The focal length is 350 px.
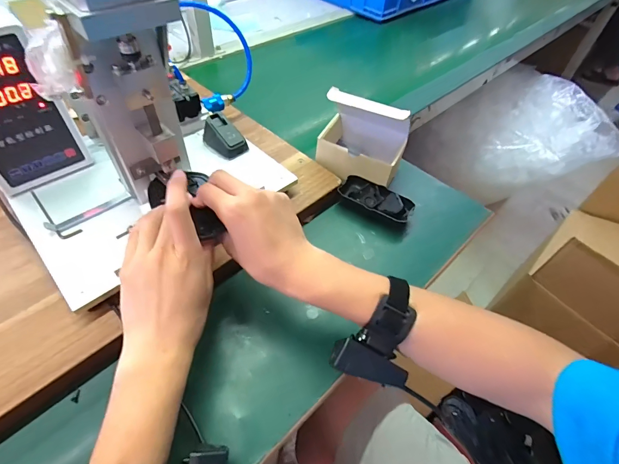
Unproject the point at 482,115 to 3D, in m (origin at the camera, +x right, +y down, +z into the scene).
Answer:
(0.571, -0.387, 1.143)

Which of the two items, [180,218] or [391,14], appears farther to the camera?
[391,14]

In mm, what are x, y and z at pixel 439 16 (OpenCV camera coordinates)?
(491, -819, 1311)

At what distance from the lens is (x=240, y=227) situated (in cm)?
32.1

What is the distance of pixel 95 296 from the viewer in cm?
36.2

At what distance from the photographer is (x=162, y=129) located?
0.350 m

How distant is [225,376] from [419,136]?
40.11 inches

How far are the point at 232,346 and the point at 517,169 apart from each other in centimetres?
103.7

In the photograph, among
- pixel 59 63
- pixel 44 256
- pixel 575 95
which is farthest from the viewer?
pixel 575 95

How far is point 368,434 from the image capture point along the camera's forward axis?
0.468 m

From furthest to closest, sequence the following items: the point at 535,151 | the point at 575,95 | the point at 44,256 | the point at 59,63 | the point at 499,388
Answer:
the point at 575,95, the point at 535,151, the point at 44,256, the point at 499,388, the point at 59,63

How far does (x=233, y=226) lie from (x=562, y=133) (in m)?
1.213

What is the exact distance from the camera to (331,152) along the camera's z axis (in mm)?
522

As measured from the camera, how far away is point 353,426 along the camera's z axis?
47.0 cm

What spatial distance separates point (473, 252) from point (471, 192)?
0.731 feet

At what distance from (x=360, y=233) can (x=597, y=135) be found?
42.20 inches

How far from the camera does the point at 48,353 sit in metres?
0.339

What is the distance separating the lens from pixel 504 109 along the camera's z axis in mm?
1123

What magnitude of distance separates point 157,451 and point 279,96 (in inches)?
37.64

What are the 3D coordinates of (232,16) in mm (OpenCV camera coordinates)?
(-203, -571, 916)

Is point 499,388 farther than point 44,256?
No

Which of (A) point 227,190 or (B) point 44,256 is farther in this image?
(B) point 44,256

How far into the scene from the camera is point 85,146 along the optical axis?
1.524 feet
